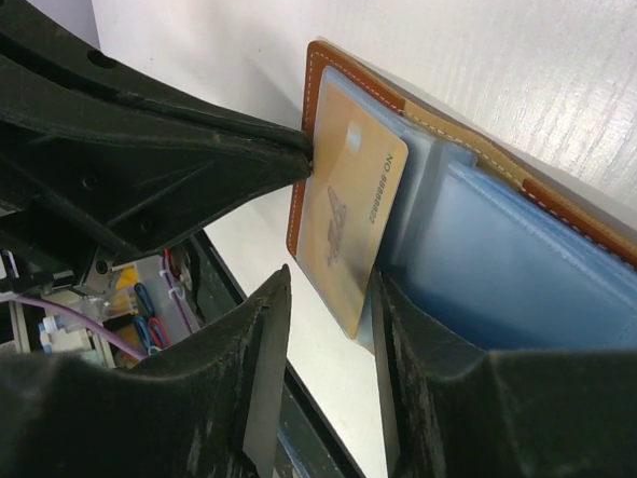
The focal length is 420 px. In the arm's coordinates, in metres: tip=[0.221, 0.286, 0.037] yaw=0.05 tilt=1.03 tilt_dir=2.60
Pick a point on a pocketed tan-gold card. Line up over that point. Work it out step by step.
Pocketed tan-gold card: pixel (360, 156)
Going straight down, the gripper lands at: (354, 271)
Error right in the picture ≈ 0.003 m
Error up in the picture ≈ 0.043 m
Picture right, in the arm's axes = (cos(yaw), sin(yaw)) = (cos(0.05), sin(0.05)) = (0.999, 0.050)
Picture up, in the arm's axes = (-sin(yaw), cos(yaw)) = (-0.050, 0.999)
Move = error right * picture right + error up * picture up = 0.003 * (0.999, 0.050) + 0.043 * (-0.050, 0.999) = (0.001, 0.043) m
Goal = tip + move = (0.221, 0.286) + (0.001, 0.043) = (0.222, 0.329) m
Length of the move = sqrt(0.001^2 + 0.043^2) = 0.043 m
Lined up before moving (within 0.02 m)? 0.043 >= 0.02, so no
